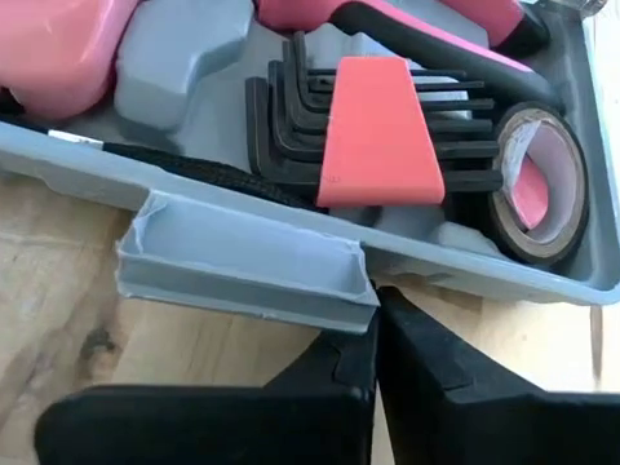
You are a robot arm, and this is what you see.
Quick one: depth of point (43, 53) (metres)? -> Close to 0.086 m.
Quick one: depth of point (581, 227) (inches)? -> Approximately 4.5 in.
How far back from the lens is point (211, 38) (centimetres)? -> Roughly 10.3 cm.
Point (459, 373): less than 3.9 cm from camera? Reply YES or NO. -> NO
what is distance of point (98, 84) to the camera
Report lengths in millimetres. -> It's about 93 mm away.
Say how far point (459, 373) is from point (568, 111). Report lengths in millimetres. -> About 113 mm apart.
